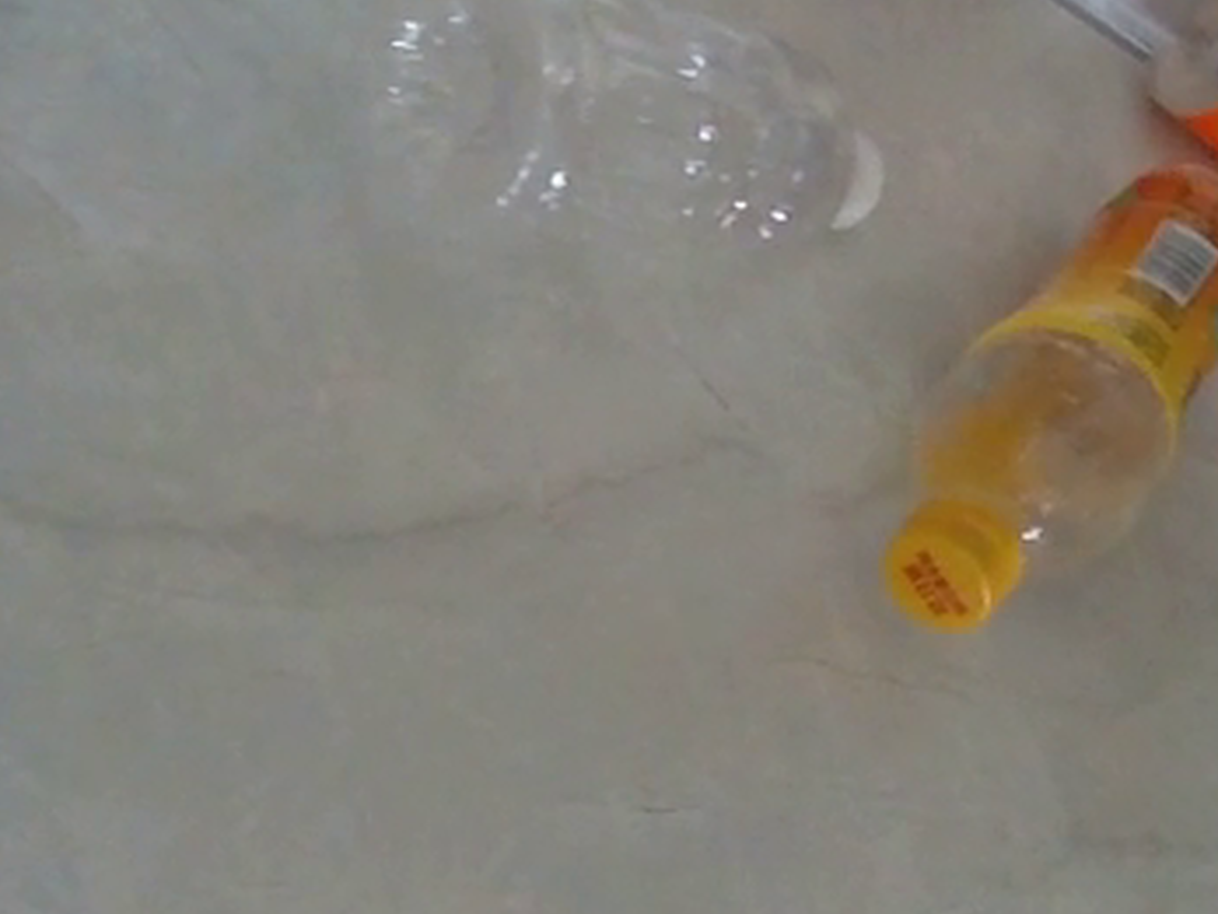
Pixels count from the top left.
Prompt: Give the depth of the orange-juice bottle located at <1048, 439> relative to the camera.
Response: About 366 mm

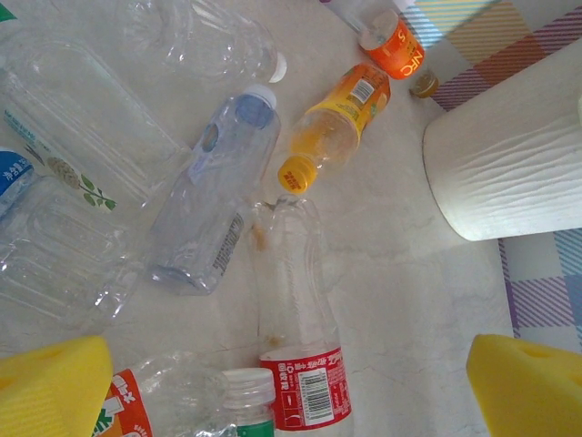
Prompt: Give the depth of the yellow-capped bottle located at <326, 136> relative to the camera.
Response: About 330 mm

